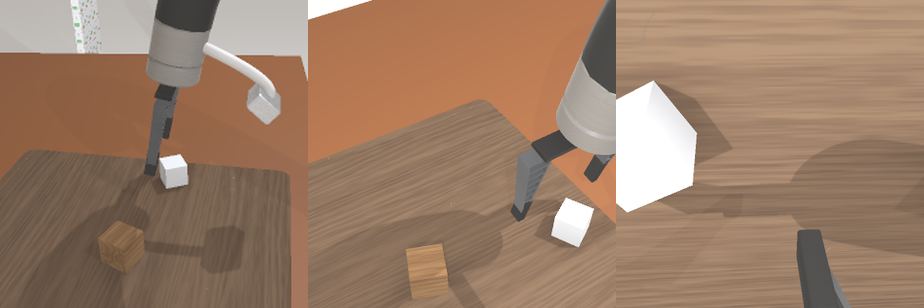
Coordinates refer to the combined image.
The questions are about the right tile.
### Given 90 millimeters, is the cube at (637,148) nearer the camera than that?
Nope

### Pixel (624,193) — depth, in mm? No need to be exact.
166 millimeters

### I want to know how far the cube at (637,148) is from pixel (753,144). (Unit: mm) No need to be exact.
65 millimeters

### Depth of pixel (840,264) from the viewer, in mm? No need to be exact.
280 millimeters

